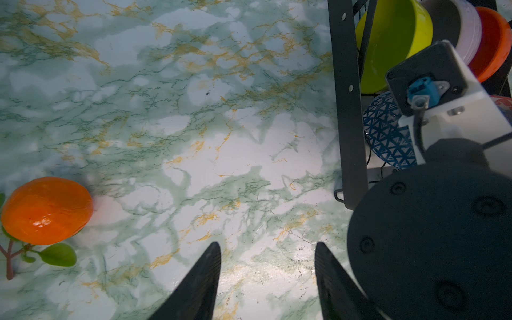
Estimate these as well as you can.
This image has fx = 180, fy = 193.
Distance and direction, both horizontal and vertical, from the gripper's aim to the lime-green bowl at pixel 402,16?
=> right 16.8 cm / up 12.7 cm
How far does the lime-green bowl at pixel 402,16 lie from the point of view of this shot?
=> 21.6 cm
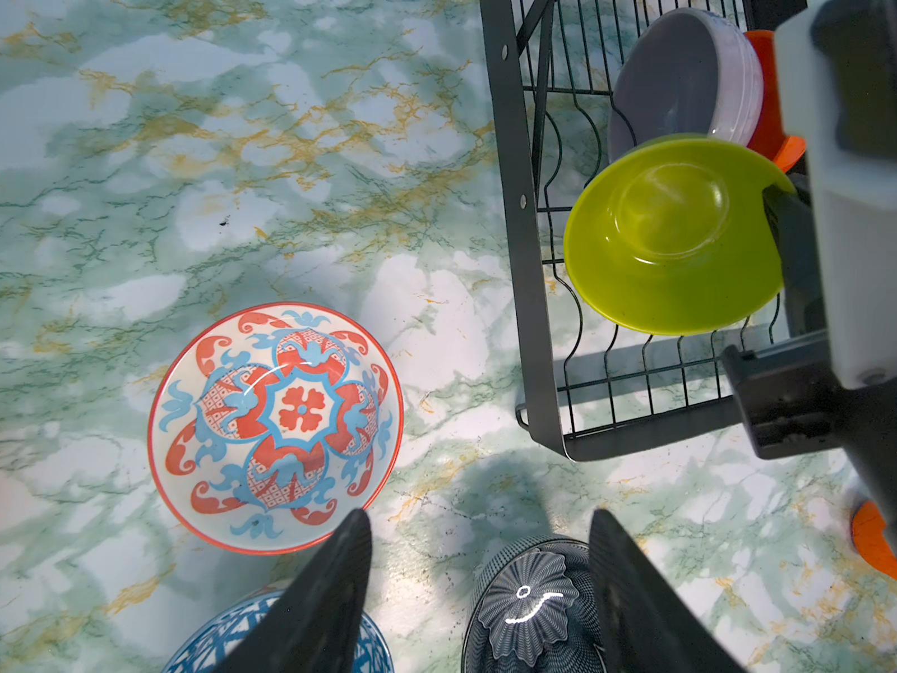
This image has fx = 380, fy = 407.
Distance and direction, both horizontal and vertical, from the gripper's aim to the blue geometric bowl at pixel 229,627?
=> left 12.2 cm / down 12.6 cm
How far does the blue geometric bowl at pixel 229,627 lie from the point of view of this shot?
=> 18.7 cm
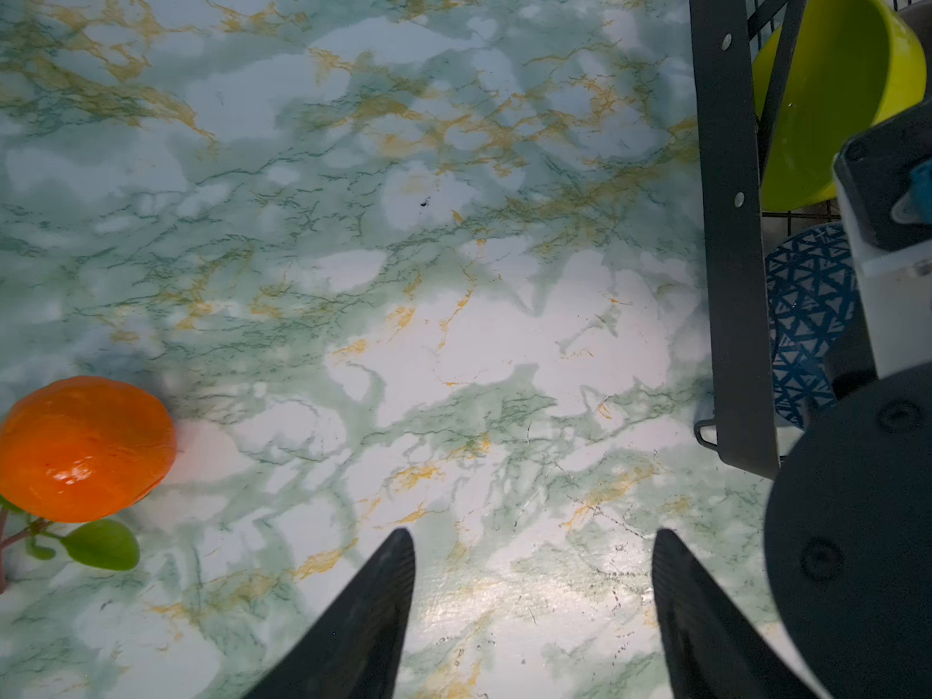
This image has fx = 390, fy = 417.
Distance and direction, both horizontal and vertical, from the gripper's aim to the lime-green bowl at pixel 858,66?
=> right 18.7 cm / up 11.2 cm
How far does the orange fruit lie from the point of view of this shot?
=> 17.0 cm
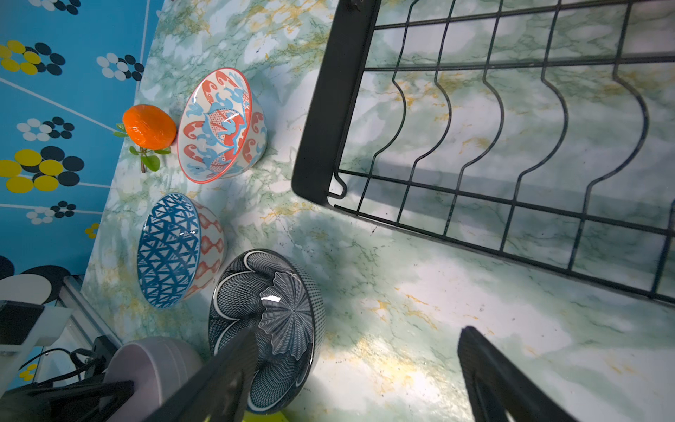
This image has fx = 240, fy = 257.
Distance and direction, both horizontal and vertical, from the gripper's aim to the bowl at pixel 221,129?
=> left 17.2 cm / up 3.5 cm
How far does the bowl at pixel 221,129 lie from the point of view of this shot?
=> 30.9 cm
